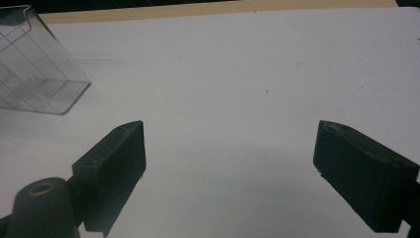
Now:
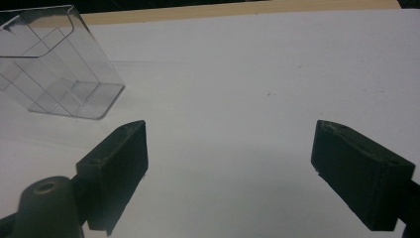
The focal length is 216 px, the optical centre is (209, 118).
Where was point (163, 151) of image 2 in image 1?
[160, 150]
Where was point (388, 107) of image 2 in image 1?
[387, 104]
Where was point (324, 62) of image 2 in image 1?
[322, 60]
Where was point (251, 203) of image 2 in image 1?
[249, 202]
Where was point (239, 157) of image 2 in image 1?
[237, 155]
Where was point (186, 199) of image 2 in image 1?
[183, 199]
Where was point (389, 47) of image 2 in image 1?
[387, 44]
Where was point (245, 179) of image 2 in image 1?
[243, 178]
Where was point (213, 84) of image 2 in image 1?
[210, 82]
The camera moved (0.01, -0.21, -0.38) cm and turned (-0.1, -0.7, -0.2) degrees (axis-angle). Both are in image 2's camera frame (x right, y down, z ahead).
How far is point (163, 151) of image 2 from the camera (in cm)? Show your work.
Match in image 1: (160, 150)
Lens distortion: small
With the camera's turn undone = (160, 150) rotated by (0.1, 0.7, 0.2) degrees = (163, 149)
Shift in y = 149 - 151 = -2 px, too small to triangulate
Depth ~ 20.0 cm
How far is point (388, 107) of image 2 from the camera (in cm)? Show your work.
Match in image 1: (387, 104)
Lens distortion: small
With the camera's turn undone = (387, 104) rotated by (0.1, 0.7, 0.2) degrees = (392, 104)
Shift in x = 392 - 388 = 4 px, too small to triangulate
Depth ~ 18.4 cm
